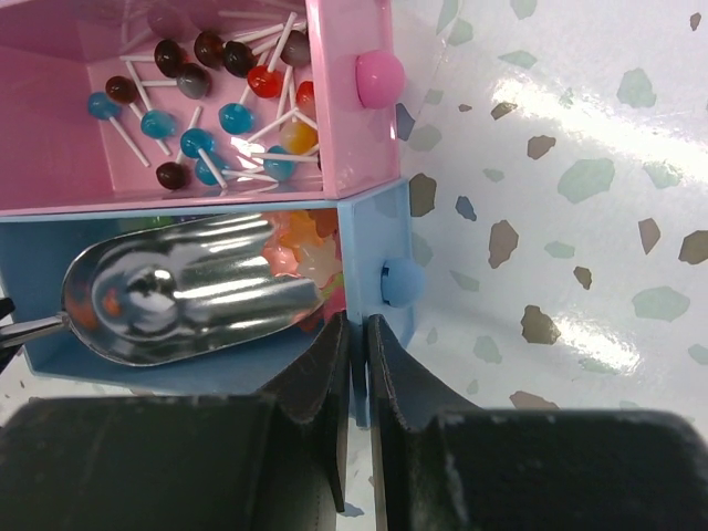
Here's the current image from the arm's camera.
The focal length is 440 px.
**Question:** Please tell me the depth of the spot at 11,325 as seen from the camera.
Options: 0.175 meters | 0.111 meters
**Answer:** 0.175 meters

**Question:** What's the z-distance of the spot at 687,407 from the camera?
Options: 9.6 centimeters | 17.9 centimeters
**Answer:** 17.9 centimeters

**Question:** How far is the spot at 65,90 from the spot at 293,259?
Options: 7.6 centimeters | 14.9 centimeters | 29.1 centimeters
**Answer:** 14.9 centimeters

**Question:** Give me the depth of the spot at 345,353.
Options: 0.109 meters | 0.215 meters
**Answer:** 0.109 meters

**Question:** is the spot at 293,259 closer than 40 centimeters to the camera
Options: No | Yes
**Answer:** Yes

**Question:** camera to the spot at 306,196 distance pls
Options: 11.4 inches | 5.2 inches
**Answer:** 5.2 inches

